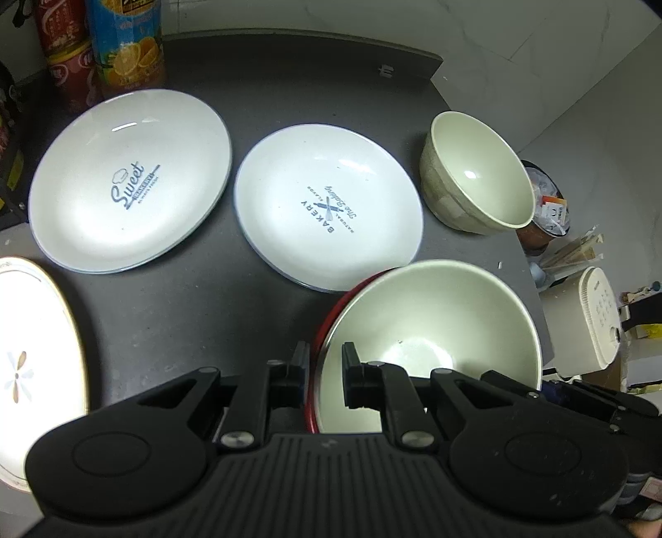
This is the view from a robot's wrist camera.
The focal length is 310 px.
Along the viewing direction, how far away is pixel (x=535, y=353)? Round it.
About 16 cm
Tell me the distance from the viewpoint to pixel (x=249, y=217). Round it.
About 23 cm
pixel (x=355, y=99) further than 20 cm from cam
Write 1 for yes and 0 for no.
1
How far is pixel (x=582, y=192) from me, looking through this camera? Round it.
About 62 cm
